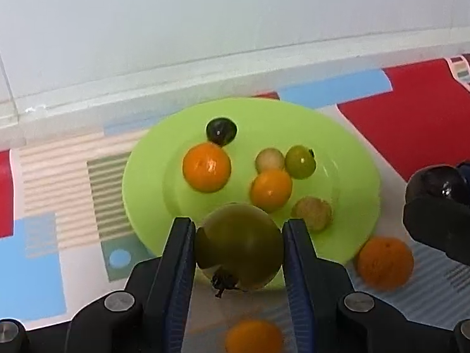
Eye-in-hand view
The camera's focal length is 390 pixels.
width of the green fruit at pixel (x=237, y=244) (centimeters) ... 2.6
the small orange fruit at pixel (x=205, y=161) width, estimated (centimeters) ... 4.0
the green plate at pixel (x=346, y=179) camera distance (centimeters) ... 33.3
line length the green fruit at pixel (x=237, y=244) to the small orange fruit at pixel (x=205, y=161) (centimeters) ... 20.4
